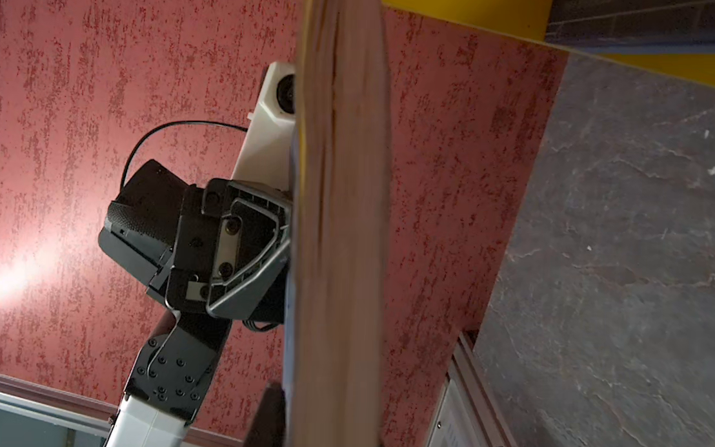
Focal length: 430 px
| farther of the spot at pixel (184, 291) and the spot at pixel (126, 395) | the spot at pixel (126, 395) |
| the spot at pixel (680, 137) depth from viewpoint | 38.0 centimetres |
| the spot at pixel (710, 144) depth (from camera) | 35.4 centimetres |
